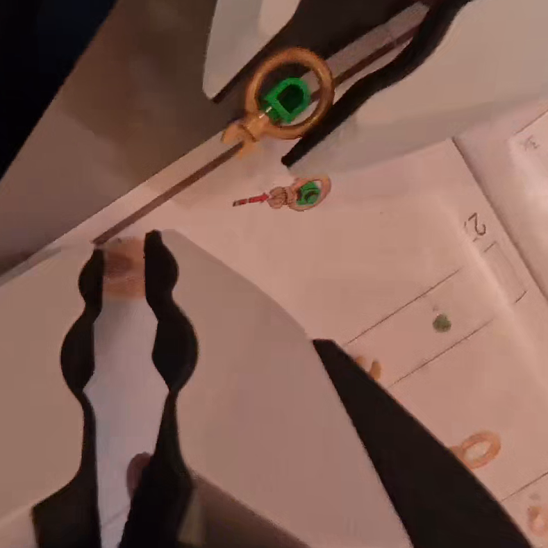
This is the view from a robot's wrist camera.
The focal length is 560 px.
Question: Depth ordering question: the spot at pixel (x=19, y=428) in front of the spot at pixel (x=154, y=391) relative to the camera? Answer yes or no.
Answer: Yes.

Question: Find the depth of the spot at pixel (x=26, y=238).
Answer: 135 millimetres.

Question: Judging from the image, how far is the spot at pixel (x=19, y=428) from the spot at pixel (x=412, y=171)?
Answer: 140 millimetres.

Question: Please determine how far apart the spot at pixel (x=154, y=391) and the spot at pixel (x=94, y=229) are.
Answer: 47 millimetres.

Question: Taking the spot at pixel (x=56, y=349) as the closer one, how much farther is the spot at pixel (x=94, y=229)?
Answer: 57 millimetres.

